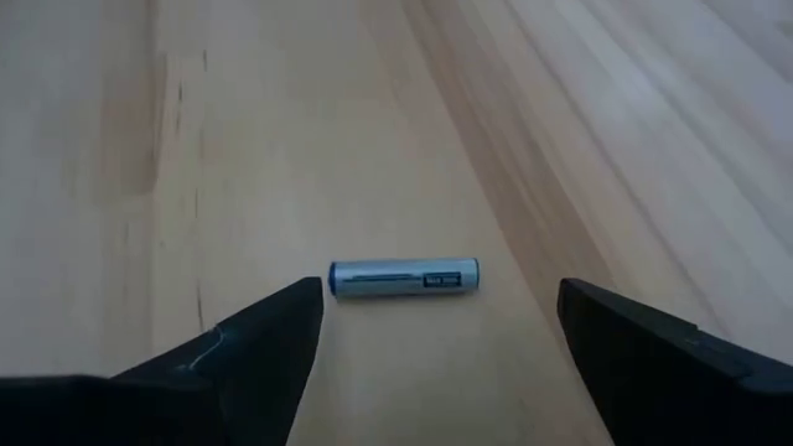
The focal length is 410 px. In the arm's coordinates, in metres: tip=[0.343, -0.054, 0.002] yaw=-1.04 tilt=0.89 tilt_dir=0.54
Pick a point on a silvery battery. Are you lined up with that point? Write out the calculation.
Silvery battery: pixel (423, 276)
Where the gripper would land if lowered vertically: (435, 309)
Offset right in the image ~ -0.004 m
Offset up in the image ~ 0.008 m
Image right, in the arm's axes = (cos(yaw), sin(yaw)) = (cos(-1.04), sin(-1.04)) = (0.506, -0.862)
Image up, in the arm's axes = (-sin(yaw), cos(yaw)) = (0.862, 0.506)
Move = offset right * image right + offset up * image up = -0.004 * (0.506, -0.862) + 0.008 * (0.862, 0.506) = (0.005, 0.007) m
Target = tip + move = (0.343, -0.054) + (0.005, 0.007) = (0.348, -0.047) m
Length of the move = sqrt(0.005**2 + 0.007**2) = 0.009 m
Lined up (within 0.02 m)? 0.009 < 0.02, so yes
